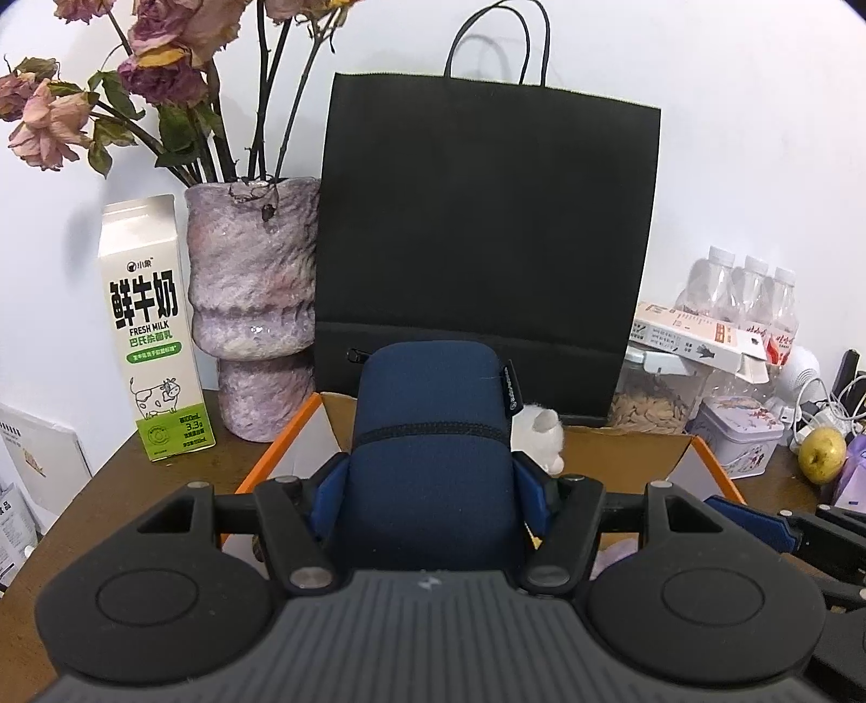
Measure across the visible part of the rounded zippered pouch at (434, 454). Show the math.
Physical size ~ 5.5 cm
Edges: (350, 453), (511, 456)
Size in pixels = sqrt((511 - 350)**2 + (456 - 453)**2) = 161 px
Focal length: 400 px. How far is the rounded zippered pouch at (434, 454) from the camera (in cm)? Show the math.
Depth = focal length * physical size / size in pixels = 400 * 5.5 / 161 = 13.7 cm
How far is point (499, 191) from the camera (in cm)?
26.9
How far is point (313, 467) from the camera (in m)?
0.293
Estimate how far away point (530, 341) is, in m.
0.308
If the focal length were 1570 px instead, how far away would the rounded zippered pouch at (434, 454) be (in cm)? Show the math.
Depth = focal length * physical size / size in pixels = 1570 * 5.5 / 161 = 53.6 cm
